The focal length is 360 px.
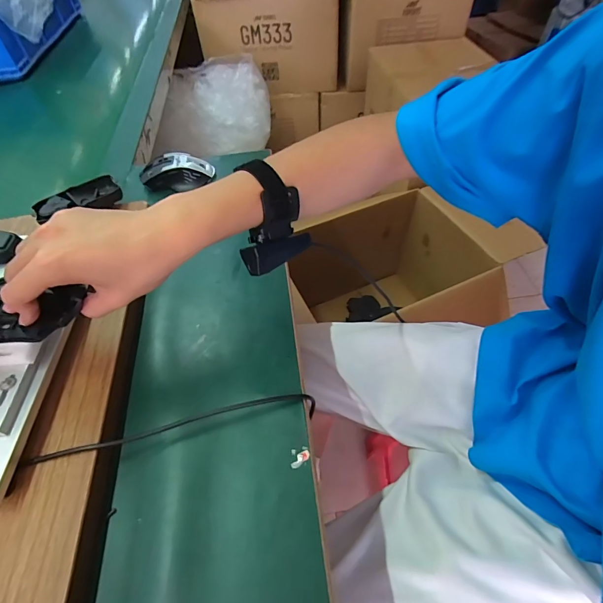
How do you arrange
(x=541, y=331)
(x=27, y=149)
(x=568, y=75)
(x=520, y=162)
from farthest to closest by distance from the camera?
(x=27, y=149) → (x=541, y=331) → (x=520, y=162) → (x=568, y=75)

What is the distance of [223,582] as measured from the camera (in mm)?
269

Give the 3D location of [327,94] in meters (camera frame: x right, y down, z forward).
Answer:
(0.112, -0.895, 1.551)

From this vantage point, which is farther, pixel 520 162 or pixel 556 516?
pixel 556 516

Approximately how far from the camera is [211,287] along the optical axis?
0.46 meters

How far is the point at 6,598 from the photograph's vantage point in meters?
0.25

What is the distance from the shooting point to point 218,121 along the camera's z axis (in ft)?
3.67

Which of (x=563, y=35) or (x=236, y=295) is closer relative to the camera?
(x=563, y=35)

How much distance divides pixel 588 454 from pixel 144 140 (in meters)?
0.86

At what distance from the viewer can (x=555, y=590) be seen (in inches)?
14.06

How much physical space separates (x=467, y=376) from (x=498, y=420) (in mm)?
64

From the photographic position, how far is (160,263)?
293 mm

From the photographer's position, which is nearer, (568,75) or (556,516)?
(568,75)

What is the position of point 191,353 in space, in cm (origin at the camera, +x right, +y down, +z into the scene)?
(-12.0, 5.7, 39.4)

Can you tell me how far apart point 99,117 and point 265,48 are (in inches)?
28.07

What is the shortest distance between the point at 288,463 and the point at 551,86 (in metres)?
0.35

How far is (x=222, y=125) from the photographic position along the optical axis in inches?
43.42

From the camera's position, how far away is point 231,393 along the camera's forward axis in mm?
371

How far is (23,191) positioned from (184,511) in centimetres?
129.1

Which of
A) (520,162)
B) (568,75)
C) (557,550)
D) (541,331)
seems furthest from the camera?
(541,331)

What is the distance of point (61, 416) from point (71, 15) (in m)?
1.46

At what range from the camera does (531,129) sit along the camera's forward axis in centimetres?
26.8

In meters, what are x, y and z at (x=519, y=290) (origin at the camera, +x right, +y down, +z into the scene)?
(0.831, -0.040, 1.367)
